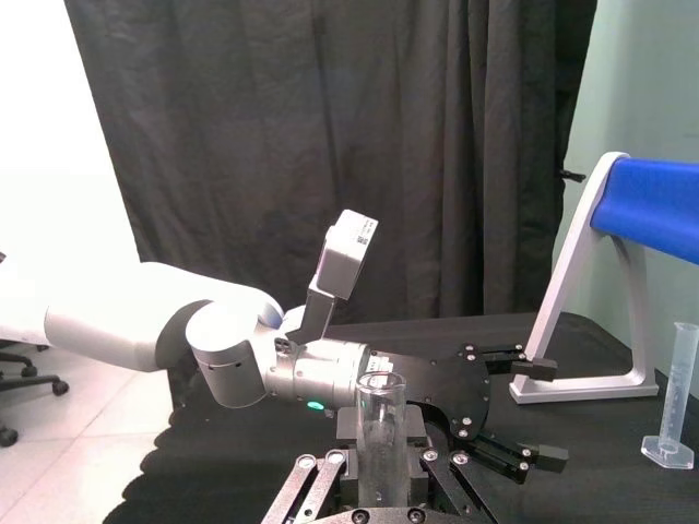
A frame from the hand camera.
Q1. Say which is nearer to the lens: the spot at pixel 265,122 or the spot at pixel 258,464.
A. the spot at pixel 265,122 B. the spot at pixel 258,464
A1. B. the spot at pixel 258,464

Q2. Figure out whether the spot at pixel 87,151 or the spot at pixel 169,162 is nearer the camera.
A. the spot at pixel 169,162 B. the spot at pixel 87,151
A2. A. the spot at pixel 169,162

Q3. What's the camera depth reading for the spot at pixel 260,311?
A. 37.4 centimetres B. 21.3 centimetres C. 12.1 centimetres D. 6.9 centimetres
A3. A. 37.4 centimetres

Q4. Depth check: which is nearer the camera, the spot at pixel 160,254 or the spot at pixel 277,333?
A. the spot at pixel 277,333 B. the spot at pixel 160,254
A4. A. the spot at pixel 277,333

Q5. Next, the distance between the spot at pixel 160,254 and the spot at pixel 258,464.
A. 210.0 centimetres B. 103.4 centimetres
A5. B. 103.4 centimetres

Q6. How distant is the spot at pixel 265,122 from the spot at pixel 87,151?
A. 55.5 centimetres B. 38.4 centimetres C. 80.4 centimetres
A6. C. 80.4 centimetres

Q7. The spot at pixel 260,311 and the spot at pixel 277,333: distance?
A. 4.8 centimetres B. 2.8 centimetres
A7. A. 4.8 centimetres

